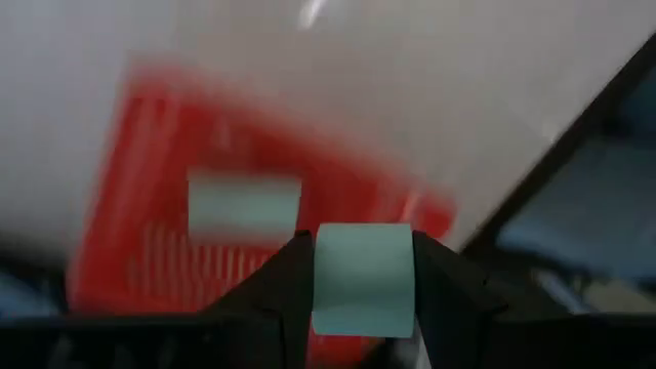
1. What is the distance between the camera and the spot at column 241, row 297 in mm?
approximately 63 mm
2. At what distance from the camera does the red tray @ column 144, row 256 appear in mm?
approximately 177 mm
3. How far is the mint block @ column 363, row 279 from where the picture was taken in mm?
approximately 102 mm
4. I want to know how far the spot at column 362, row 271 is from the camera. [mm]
approximately 103 mm
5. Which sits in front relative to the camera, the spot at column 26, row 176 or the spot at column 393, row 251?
the spot at column 393, row 251
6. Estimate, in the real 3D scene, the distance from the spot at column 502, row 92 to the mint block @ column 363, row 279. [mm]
approximately 187 mm
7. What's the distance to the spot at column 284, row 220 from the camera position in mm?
approximately 208 mm
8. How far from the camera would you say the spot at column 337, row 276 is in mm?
approximately 103 mm
